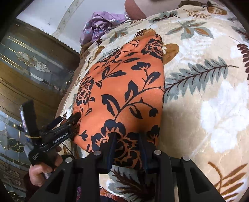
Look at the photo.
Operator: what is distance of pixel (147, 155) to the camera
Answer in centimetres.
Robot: 7.6 centimetres
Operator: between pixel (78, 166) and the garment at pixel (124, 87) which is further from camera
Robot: the garment at pixel (124, 87)
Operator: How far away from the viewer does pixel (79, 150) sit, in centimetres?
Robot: 23.1 centimetres
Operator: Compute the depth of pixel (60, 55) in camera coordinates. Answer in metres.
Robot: 0.796 metres
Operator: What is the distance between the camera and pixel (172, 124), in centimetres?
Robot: 12.4 centimetres
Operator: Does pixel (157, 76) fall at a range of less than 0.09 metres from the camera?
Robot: no
